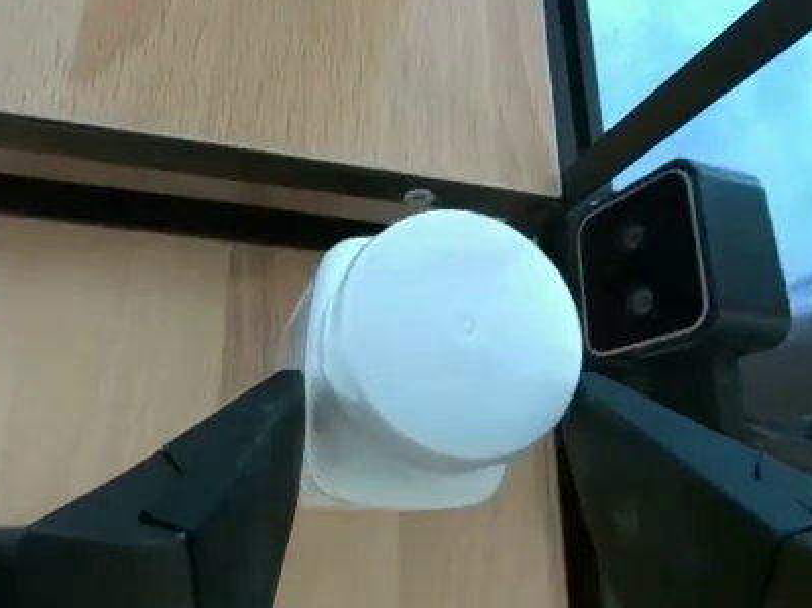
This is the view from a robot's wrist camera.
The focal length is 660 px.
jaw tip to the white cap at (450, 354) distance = 14 millimeters.
